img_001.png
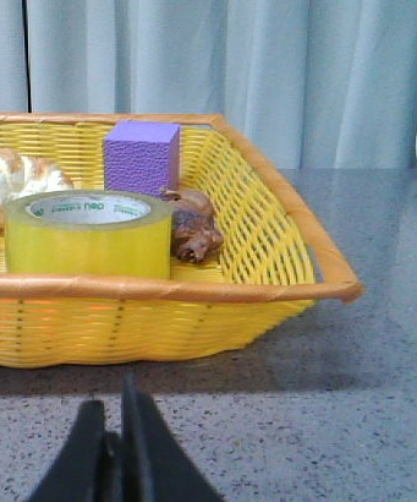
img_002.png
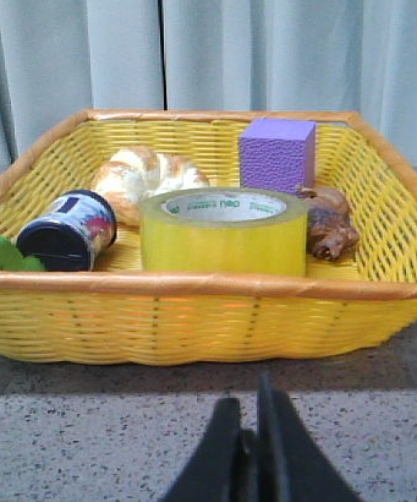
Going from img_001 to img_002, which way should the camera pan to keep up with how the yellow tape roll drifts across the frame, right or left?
right
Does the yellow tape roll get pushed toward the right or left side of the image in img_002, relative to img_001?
right
